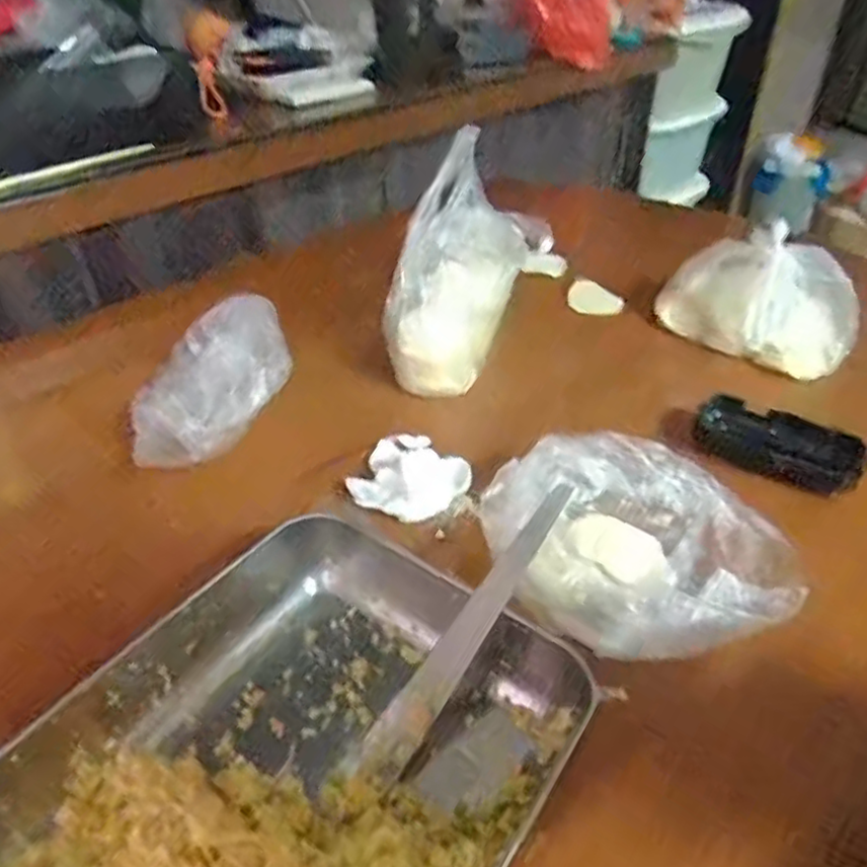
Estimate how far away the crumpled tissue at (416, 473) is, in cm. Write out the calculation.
Endpoints: (344, 479), (472, 479)
Actual size ≈ 8.7 cm
Apparent size = 472 - 344 = 128 px
Focal length ≈ 700 px
Depth = focal length * actual size / apparent size = 700 * 8.7 / 128 = 47.6 cm
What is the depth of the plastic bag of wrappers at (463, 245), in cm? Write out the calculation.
Endpoints: (475, 125), (422, 396)
Actual size ≈ 23.1 cm
Apparent size = sqrt((475 - 422)^2 + (396 - 125)^2) = 276 px
Depth = focal length * actual size / apparent size = 700 * 23.1 / 276 = 58.6 cm
